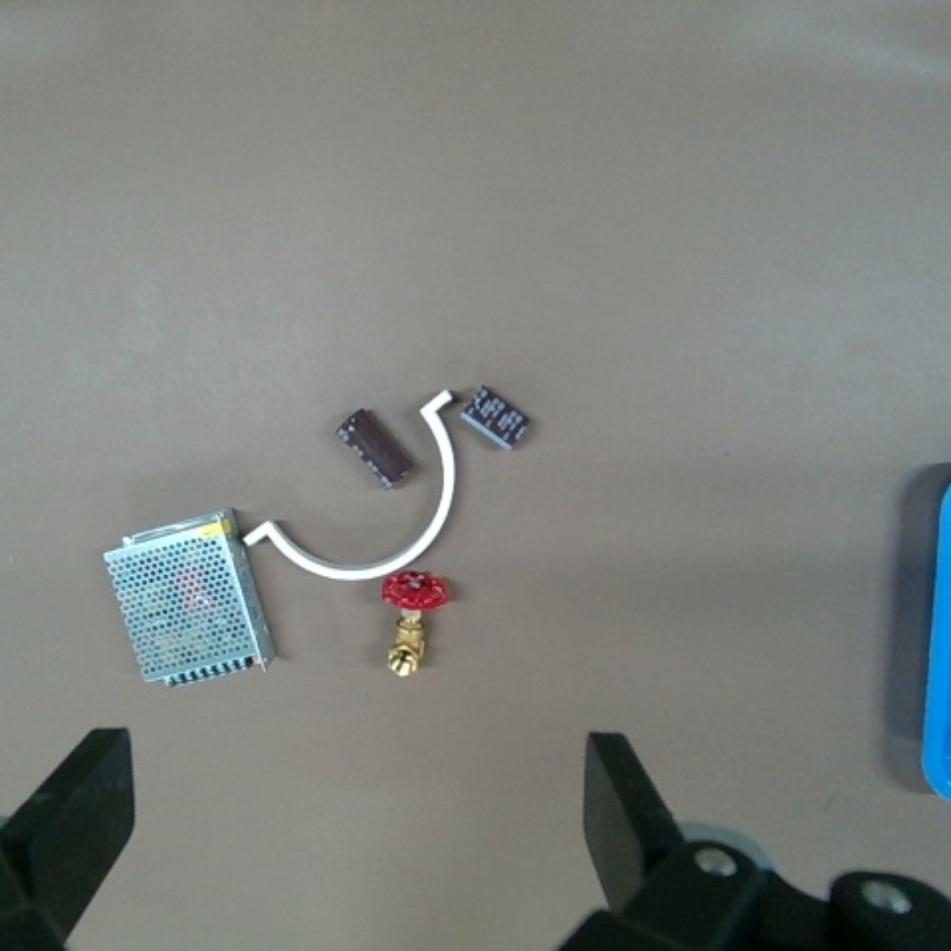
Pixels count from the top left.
the red valve ahead of fingertips along the gripper's axis: 42.1 cm
the red valve horizontal offset from tool tip: right: 1.0 cm
